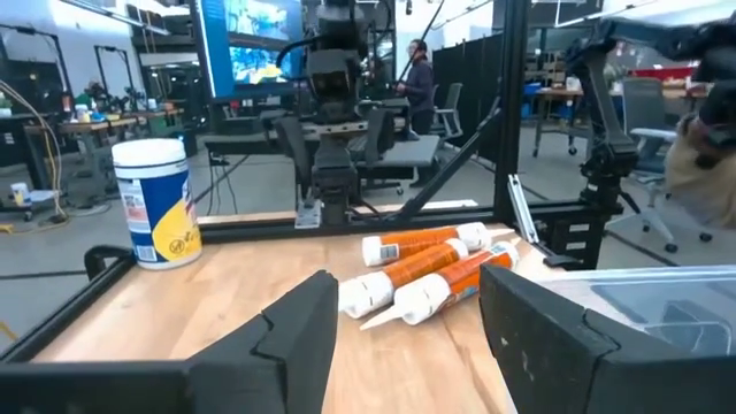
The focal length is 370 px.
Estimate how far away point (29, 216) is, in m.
3.442
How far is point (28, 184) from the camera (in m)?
3.735
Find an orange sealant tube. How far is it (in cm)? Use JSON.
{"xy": [445, 286], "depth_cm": 47.9}
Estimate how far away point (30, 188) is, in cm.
373.8
